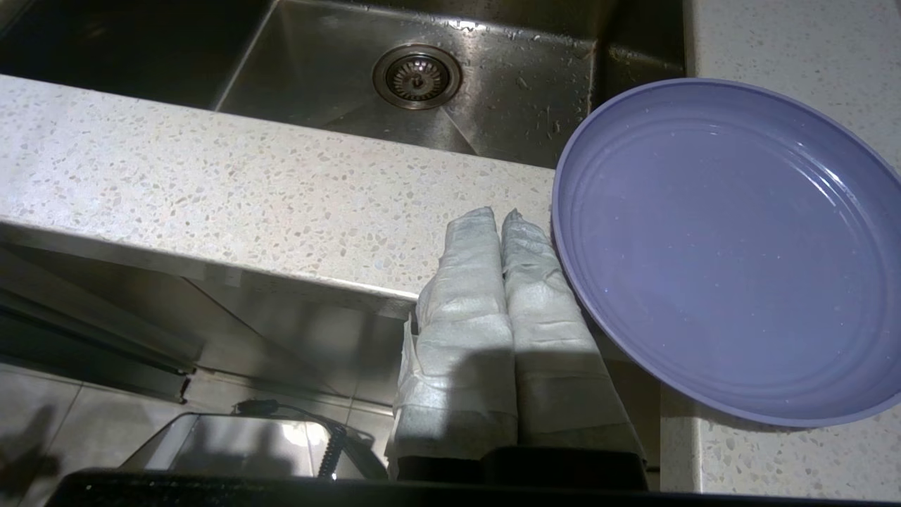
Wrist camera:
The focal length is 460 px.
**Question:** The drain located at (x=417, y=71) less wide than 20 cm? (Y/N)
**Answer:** Y.

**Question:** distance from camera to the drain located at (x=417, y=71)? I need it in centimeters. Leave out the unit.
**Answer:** 60.1

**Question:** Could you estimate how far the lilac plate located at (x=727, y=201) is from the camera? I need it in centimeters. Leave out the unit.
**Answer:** 26.1

